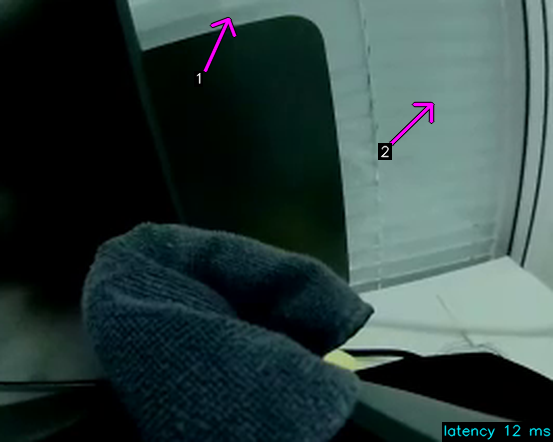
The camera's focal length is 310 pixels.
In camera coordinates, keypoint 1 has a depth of 24.6 cm.
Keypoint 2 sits 29.0 cm from the camera.
